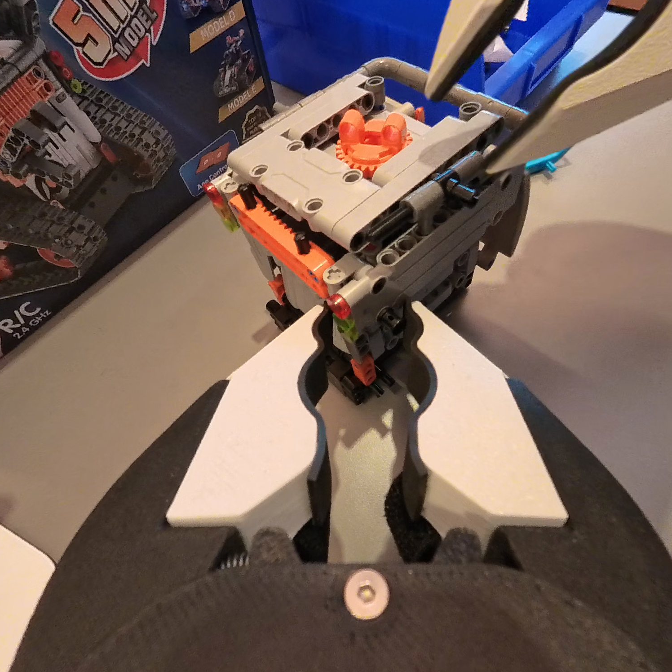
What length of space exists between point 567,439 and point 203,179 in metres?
0.29

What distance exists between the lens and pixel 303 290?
146 mm

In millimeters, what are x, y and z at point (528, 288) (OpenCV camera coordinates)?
(121, -30, 214)

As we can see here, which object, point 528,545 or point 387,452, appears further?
point 387,452

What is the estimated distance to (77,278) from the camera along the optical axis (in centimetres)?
25.1

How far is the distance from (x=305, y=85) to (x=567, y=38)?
21.0cm

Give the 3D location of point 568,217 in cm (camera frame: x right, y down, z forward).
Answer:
(16.1, -8.1, 23.5)

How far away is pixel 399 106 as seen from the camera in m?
0.15

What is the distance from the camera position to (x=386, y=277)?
11.4cm

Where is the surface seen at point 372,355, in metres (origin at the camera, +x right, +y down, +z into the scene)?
(0.017, 0.008, 0.153)

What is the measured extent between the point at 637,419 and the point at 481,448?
0.16 metres

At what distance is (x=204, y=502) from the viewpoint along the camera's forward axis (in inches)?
2.63

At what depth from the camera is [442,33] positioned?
0.09 metres

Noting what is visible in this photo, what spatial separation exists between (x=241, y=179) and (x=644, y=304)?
0.23 m

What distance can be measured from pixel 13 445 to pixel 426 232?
0.808 ft

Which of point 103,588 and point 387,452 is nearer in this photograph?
point 103,588

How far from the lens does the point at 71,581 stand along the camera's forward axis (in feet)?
0.19

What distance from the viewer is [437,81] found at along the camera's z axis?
94 millimetres

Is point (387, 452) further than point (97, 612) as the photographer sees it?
Yes

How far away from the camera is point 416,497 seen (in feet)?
0.23

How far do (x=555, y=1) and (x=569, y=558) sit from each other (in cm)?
44.0
